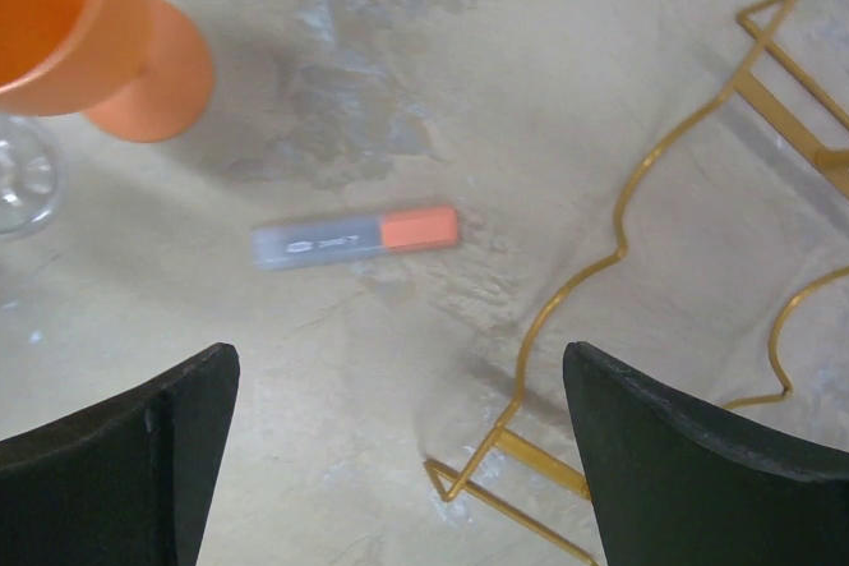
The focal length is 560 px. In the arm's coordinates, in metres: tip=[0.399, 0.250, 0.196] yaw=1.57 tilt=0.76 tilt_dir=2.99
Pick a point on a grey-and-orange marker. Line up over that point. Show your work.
Grey-and-orange marker: at (356, 235)
Going straight down, the gripper lands at: (359, 277)
Error right in the picture ≈ -0.003 m
Error up in the picture ≈ 0.026 m
Picture right, in the arm's axes = (cos(yaw), sin(yaw)) = (cos(1.57), sin(1.57)) = (0.001, 1.000)
Picture up, in the arm's axes = (-sin(yaw), cos(yaw)) = (-1.000, 0.001)
Move = error right × picture right + error up × picture up = -0.003 × (0.001, 1.000) + 0.026 × (-1.000, 0.001) = (-0.026, -0.003) m
Target = tip + move = (0.399, 0.250) + (-0.026, -0.003) = (0.373, 0.247) m
Length of the move = √((-0.026)² + (-0.003)²) = 0.026 m
Lined up to begin with (within 0.02 m)? 0.026 ≥ 0.02, so no
